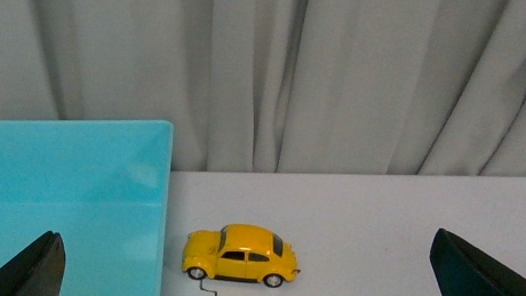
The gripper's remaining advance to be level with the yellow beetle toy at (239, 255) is 21.4 centimetres.
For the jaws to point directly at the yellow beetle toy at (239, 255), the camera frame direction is down.
